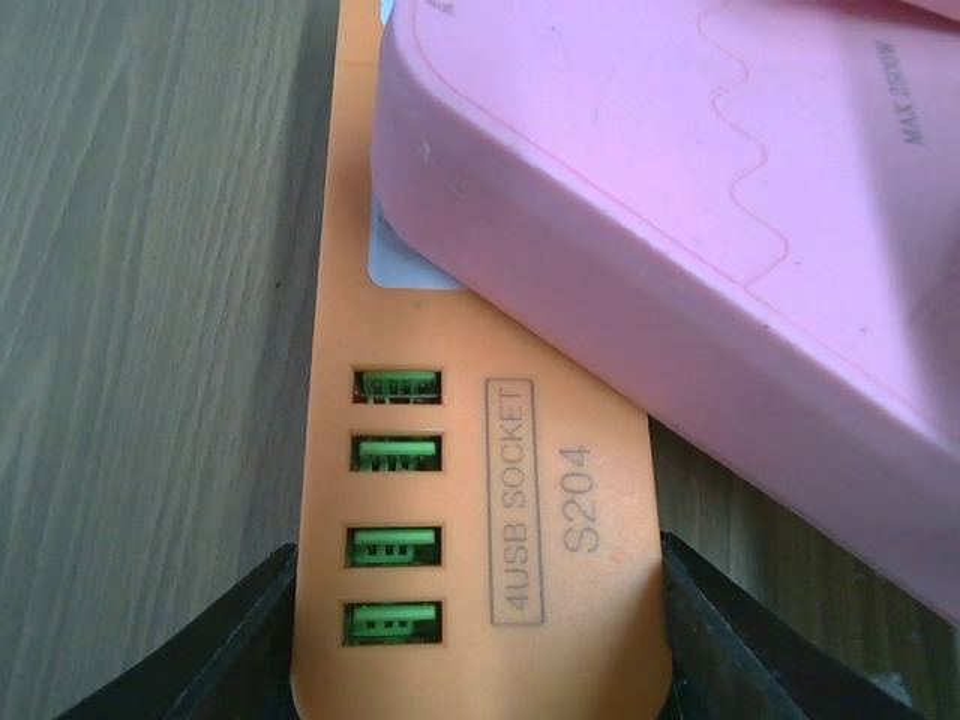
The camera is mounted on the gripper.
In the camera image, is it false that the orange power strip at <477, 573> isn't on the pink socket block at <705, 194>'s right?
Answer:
no
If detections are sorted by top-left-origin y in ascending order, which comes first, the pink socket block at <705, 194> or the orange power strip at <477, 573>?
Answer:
the pink socket block
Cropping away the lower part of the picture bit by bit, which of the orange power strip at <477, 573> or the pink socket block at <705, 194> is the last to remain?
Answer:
the pink socket block
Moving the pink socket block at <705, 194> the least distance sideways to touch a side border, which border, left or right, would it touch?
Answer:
right
